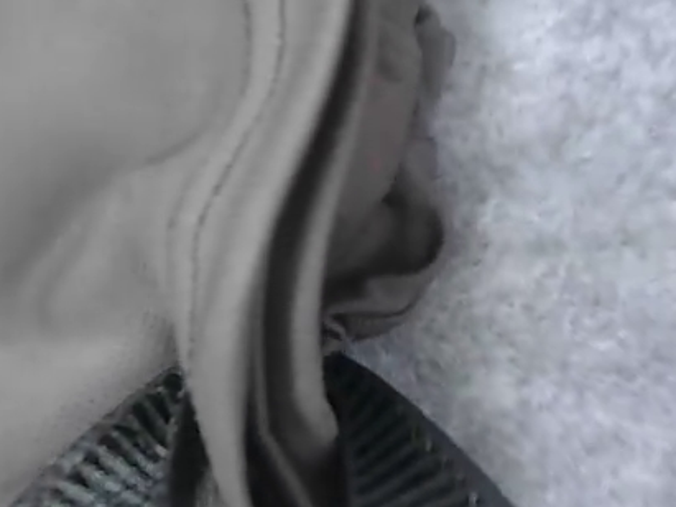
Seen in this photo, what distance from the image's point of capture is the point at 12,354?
5.05 inches

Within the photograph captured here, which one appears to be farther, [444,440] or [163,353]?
[163,353]

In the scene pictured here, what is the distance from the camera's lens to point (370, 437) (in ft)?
0.346

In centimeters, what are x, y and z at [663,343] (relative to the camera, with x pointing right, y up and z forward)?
(5.0, -1.4, 11.7)

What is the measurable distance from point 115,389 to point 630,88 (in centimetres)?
9.4

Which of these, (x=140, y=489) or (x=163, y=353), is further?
(x=163, y=353)

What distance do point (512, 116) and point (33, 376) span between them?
91 mm

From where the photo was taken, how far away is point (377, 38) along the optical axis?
9.9cm

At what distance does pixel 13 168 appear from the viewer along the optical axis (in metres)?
0.119

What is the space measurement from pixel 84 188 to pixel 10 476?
56 mm

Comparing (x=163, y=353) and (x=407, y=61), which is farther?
(x=163, y=353)

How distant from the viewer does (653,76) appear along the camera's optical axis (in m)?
0.109

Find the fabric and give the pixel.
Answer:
(5, 140)

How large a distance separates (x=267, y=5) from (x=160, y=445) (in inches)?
2.46

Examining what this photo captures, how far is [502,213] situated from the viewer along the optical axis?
11.5 cm

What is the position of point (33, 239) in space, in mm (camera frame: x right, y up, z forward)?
(-50, 2, 122)

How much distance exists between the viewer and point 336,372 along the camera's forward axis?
0.116 m

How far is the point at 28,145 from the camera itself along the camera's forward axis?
117mm
